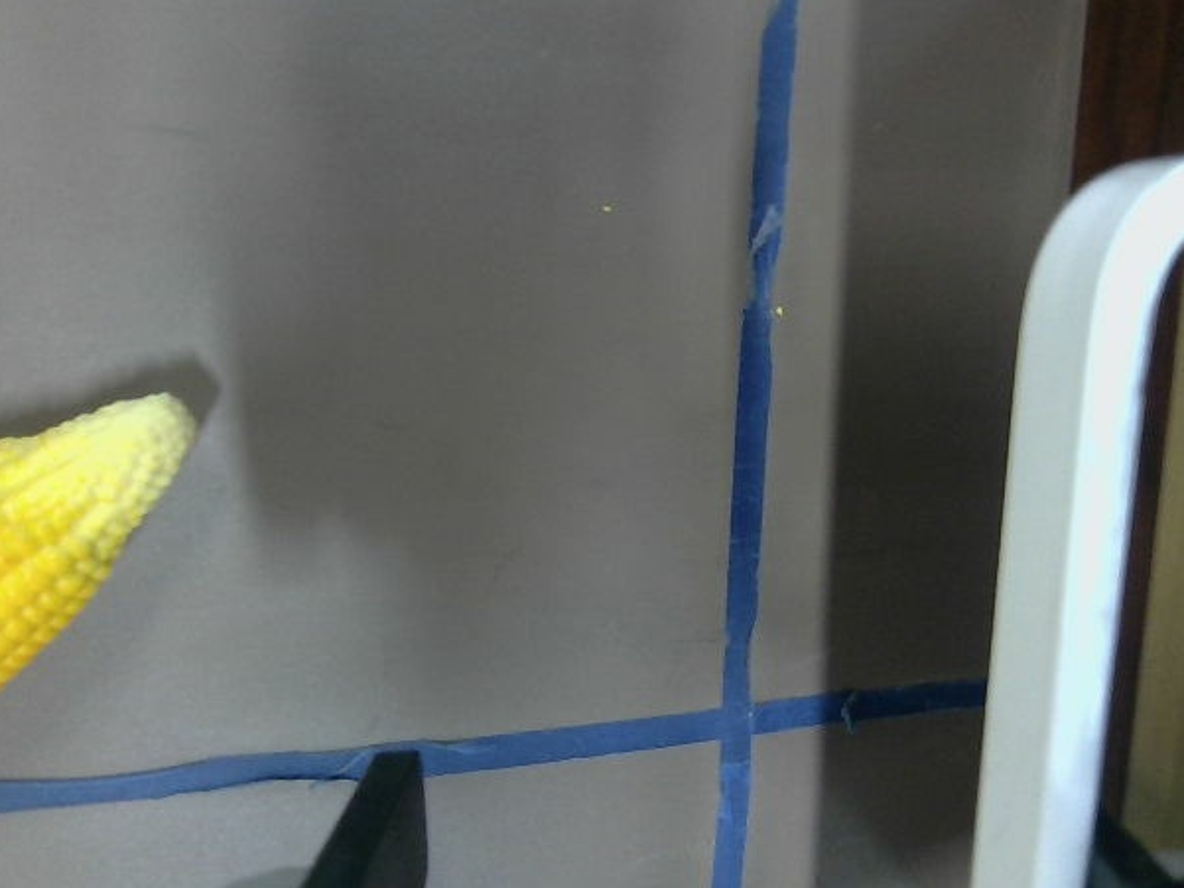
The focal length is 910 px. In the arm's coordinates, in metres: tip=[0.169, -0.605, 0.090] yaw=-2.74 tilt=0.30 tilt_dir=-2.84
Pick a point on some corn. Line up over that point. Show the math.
Corn: pixel (75, 485)
Going straight down, the gripper lands at: (570, 601)
Gap right in the image ≈ -0.108 m
Gap up in the image ≈ 0.047 m
Image right, in the arm's axes = (cos(yaw), sin(yaw)) = (cos(-2.74), sin(-2.74)) = (-0.920, -0.391)
Image up, in the arm's axes = (-sin(yaw), cos(yaw)) = (0.391, -0.920)
Move = gap right · image right + gap up · image up = -0.108 · (-0.920, -0.391) + 0.047 · (0.391, -0.920) = (0.118, -0.001) m
Goal = tip + move = (0.169, -0.605) + (0.118, -0.001) = (0.287, -0.606) m
Length of the move = √(0.118² + (-0.001)²) = 0.118 m
Lined up before moving (within 0.02 m)? 0.118 ≥ 0.02, so no
